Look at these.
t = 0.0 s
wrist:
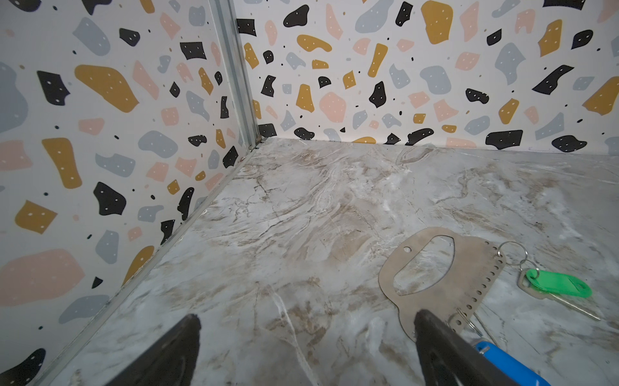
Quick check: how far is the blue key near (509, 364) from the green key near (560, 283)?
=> 10.4cm.
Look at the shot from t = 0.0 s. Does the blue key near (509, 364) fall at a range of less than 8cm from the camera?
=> No.
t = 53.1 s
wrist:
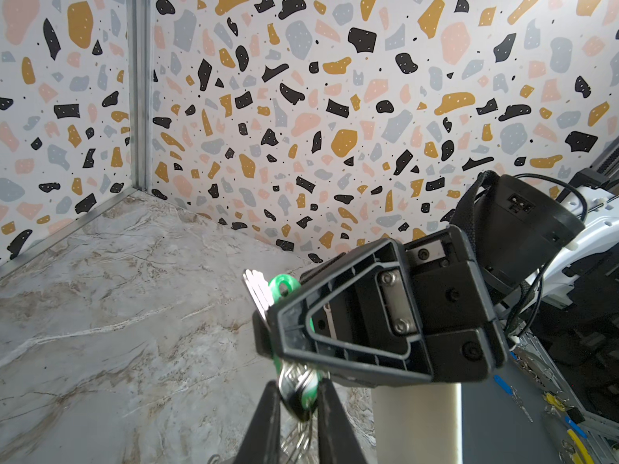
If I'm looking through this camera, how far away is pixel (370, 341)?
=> 12.7cm.
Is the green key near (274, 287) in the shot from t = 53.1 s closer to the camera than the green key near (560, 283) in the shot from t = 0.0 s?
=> Yes.
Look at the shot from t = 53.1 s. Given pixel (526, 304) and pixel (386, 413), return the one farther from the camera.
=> Pixel (526, 304).
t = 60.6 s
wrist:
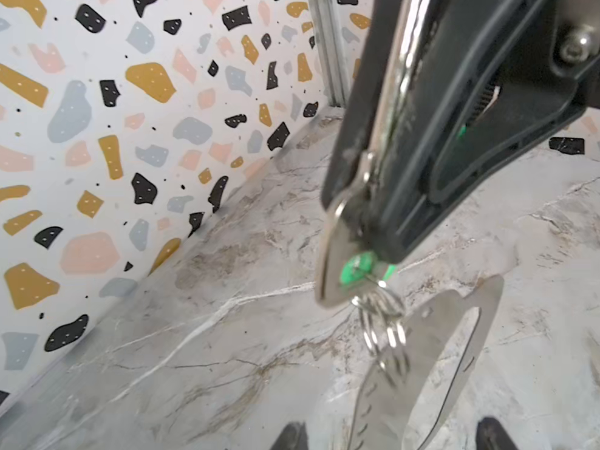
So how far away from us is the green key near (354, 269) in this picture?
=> 6.9cm.
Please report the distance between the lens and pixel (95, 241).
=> 55.1cm.
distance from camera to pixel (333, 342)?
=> 44.3cm.
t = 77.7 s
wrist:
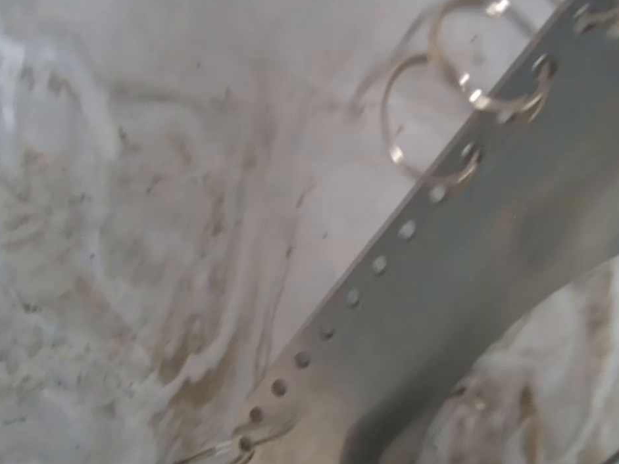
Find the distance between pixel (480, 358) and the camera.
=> 8.9cm.
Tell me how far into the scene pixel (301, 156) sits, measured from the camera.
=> 11.2cm.
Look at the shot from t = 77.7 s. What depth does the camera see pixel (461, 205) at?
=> 9.2cm.
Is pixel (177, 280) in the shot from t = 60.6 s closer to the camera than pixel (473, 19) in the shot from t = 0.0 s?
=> No.
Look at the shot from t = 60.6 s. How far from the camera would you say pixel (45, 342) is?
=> 53.5cm.
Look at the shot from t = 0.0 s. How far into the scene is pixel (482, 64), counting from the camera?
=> 36.5cm.
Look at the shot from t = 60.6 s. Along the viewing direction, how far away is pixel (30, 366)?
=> 53.1cm.
